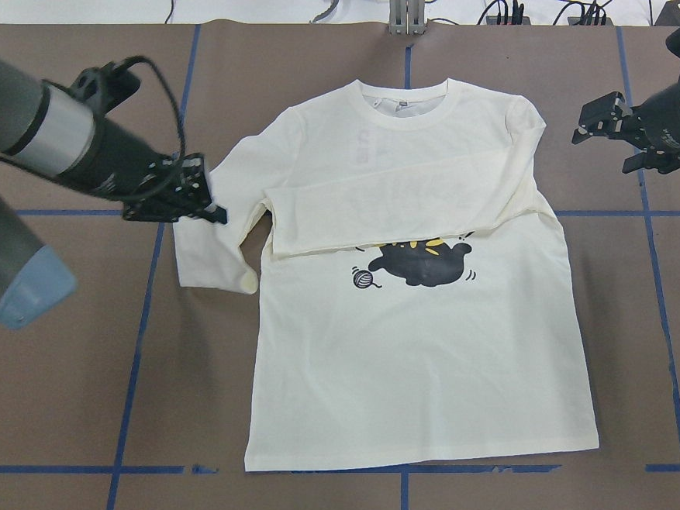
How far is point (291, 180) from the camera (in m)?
0.91
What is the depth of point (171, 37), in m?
1.03
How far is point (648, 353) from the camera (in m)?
0.82
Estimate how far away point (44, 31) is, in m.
1.02
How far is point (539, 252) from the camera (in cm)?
87.1
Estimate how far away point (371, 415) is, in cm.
78.0
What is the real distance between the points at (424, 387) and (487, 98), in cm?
53.0
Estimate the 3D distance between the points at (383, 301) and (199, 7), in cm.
83.9
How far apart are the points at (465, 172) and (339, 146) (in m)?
0.22
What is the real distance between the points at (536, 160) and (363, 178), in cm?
29.7
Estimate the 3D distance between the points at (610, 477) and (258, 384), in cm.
51.8
